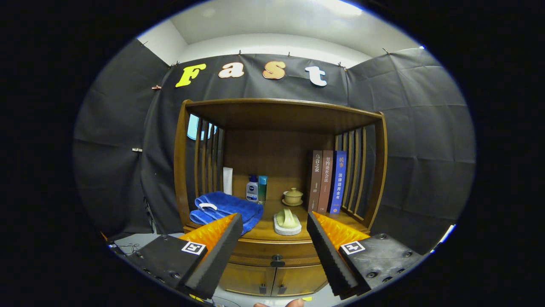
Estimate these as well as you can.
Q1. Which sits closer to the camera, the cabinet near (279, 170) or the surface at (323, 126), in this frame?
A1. the surface at (323, 126)

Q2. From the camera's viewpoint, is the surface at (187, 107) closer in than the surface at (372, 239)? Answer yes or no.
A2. no

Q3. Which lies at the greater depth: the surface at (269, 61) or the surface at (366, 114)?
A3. the surface at (269, 61)

